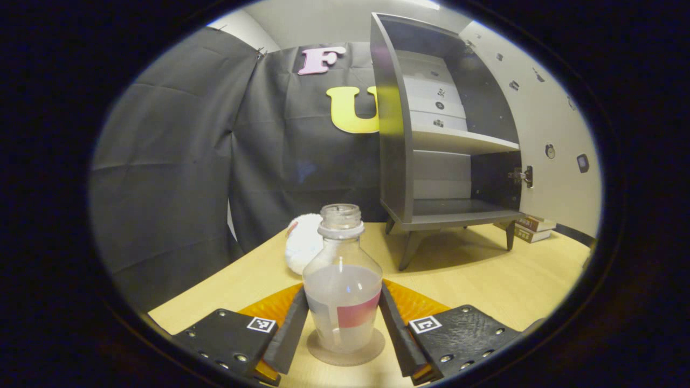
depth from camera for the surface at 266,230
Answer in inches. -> About 31.2 in.
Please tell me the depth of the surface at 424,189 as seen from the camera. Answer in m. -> About 0.567 m.
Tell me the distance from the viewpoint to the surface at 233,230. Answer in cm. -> About 77.1 cm.
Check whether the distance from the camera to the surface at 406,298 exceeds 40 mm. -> Yes.
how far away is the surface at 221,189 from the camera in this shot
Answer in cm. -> About 66.3 cm.
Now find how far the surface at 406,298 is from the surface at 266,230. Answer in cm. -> About 82.9 cm.
